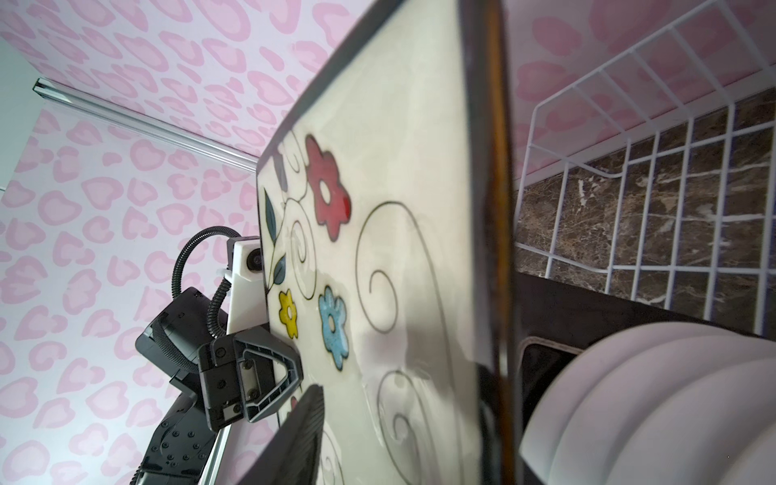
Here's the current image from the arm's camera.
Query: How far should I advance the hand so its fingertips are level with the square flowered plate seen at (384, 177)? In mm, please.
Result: That'd be 9 mm.
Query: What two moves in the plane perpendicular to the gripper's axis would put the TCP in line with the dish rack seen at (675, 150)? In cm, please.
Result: Go 29.6 cm right and 4.4 cm up.
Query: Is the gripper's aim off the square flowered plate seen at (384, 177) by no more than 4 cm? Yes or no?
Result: no
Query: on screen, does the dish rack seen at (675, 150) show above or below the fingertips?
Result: The dish rack seen at (675, 150) appears above the fingertips in the shot.
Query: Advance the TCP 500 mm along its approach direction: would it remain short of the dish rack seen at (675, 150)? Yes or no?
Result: no
